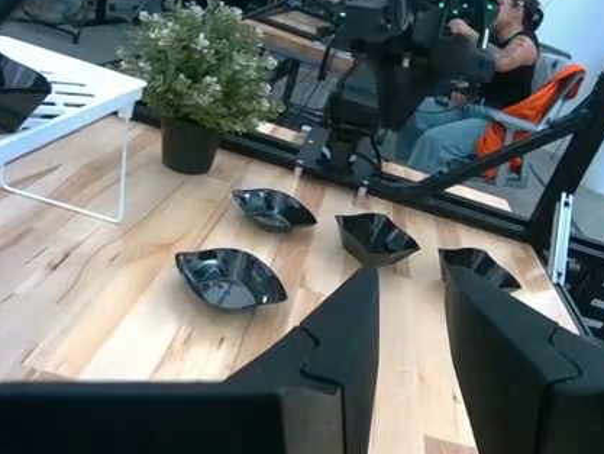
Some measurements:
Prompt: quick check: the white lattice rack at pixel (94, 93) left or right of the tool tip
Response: To center on the white lattice rack at pixel (94, 93), the arm must translate left.

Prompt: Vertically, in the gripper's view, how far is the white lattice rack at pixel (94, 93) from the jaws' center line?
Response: Seen from the wrist camera, the white lattice rack at pixel (94, 93) sits off the gripper axis vertically, at 0.012m up.

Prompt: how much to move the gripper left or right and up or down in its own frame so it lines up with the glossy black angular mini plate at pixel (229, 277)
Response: The sideways and vertical offset from the gripper's axis to the glossy black angular mini plate at pixel (229, 277) is 0.148m left and 0.159m down.

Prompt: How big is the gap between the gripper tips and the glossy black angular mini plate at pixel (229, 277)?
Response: The glossy black angular mini plate at pixel (229, 277) is located 0.373m from the end effector's fingertips.

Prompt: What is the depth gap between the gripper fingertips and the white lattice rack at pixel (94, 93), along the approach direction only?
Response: The forward offset of the white lattice rack at pixel (94, 93) from the gripper's fingertips along the approach axis is 0.318m.

